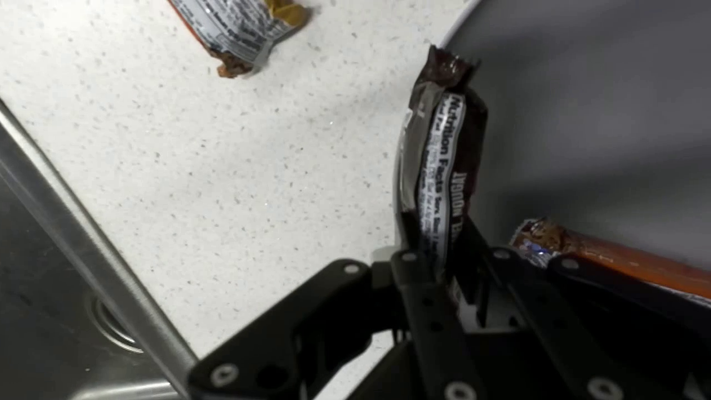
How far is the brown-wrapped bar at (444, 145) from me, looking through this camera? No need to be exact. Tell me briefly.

14 centimetres, roughly.

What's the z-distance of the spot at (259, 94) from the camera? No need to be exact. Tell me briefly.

Depth: 21 centimetres.

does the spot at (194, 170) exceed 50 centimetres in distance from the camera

Nope

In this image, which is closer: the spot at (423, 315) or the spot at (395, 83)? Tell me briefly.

Closer: the spot at (423, 315)

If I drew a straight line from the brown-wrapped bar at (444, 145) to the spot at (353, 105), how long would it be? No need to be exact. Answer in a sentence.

They're about 8 centimetres apart.

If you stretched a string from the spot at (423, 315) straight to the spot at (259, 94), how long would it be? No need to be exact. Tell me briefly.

Estimated: 16 centimetres.

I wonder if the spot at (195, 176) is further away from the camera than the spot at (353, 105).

Yep

